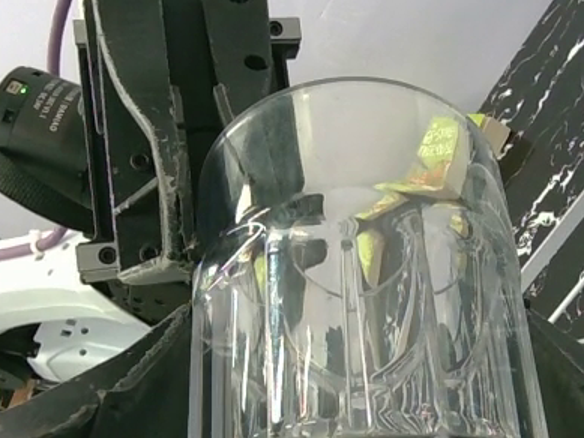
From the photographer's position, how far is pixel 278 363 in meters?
0.09

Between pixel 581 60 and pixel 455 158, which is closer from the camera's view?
pixel 455 158

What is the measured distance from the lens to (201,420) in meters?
0.10

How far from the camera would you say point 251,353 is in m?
0.10

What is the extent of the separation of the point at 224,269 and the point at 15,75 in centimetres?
21.1

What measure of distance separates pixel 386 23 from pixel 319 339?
659mm

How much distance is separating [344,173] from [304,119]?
1.8 cm

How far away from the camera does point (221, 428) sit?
0.09 meters

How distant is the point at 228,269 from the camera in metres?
0.11

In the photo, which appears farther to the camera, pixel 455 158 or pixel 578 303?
pixel 578 303

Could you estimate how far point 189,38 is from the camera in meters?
0.20

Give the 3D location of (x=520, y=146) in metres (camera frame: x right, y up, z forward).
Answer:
(0.234, 0.075, 0.582)

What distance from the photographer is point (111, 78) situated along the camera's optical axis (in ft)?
0.56

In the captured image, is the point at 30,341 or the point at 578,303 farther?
the point at 30,341

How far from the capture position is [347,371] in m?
0.09

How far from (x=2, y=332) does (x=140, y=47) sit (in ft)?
1.19

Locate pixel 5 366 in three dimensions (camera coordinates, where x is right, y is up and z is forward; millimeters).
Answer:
(-221, -115, 480)
